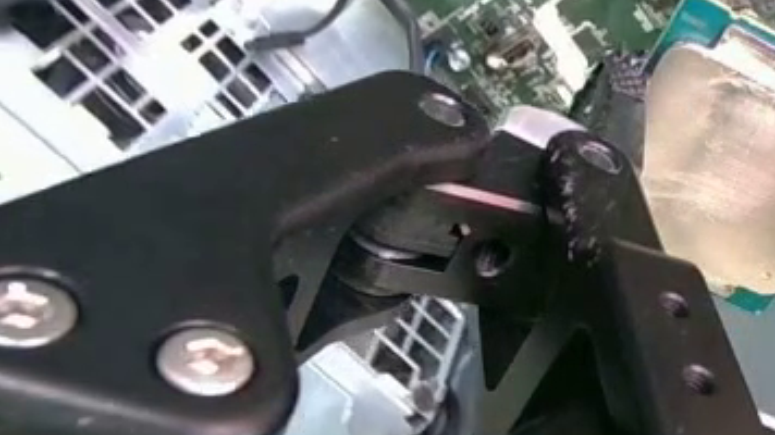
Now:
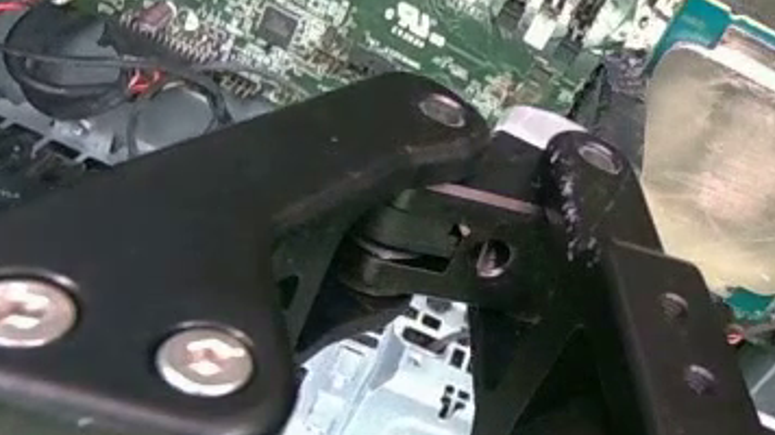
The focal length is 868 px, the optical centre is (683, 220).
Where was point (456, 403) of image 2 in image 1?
hidden
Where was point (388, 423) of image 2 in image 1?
hidden
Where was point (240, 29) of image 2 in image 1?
out of view
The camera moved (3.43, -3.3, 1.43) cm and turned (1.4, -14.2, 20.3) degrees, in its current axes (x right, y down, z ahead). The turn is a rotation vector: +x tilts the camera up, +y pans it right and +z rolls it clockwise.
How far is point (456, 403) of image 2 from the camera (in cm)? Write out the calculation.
Match in image 1: hidden, so can't triangulate
Depth ≈ 26.7 cm
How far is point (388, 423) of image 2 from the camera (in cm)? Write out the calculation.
Match in image 1: hidden, so can't triangulate
Depth ≈ 27.1 cm
